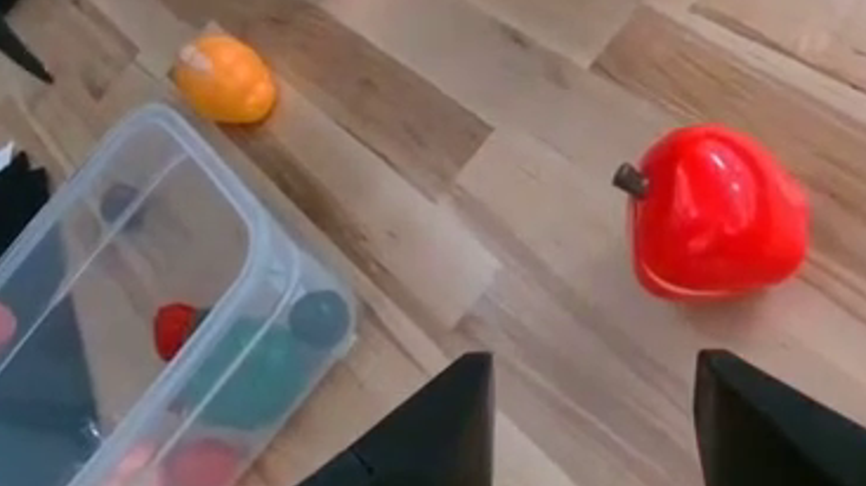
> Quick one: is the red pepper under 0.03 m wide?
No
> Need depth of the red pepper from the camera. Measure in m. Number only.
0.234
